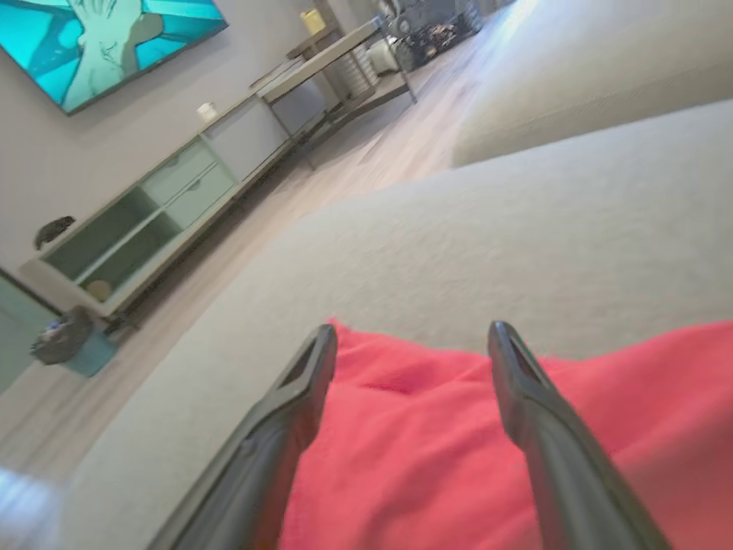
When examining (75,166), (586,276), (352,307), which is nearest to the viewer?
(586,276)

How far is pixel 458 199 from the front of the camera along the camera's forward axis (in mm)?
323

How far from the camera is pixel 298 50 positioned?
2.737m

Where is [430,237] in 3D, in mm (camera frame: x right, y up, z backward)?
(51, 29, -298)

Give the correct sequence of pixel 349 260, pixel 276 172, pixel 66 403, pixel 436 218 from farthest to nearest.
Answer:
pixel 276 172, pixel 66 403, pixel 349 260, pixel 436 218

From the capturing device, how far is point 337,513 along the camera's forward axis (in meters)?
0.115

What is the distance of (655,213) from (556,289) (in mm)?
68

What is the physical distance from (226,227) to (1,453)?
5.121 feet

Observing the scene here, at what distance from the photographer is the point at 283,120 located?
7.889 ft

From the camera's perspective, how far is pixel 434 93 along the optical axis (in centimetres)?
219.2

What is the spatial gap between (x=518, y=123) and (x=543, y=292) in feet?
1.249

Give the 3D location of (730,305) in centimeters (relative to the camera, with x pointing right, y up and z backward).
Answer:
(14.2, -1.1, -13.0)

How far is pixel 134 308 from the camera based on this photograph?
7.111 ft

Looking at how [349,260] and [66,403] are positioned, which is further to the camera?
[66,403]

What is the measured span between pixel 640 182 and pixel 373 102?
7.779 feet

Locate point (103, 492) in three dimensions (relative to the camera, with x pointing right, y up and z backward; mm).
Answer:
(-229, -189, -329)

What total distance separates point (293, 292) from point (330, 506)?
0.262 m

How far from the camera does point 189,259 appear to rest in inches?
92.90

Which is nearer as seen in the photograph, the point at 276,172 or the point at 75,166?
the point at 75,166

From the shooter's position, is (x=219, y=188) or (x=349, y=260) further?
(x=219, y=188)

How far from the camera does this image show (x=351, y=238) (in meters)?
0.389

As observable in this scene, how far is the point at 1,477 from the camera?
161.3cm

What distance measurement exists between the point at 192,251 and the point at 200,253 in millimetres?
164
